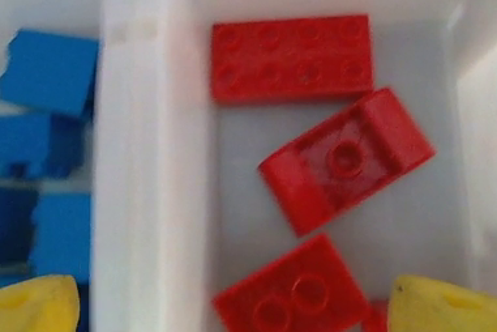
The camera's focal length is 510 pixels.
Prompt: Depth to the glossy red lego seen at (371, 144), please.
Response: around 19.0 centimetres

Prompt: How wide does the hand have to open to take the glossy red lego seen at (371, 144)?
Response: around 3.2 centimetres

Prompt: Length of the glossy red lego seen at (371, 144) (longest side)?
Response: around 5.8 centimetres

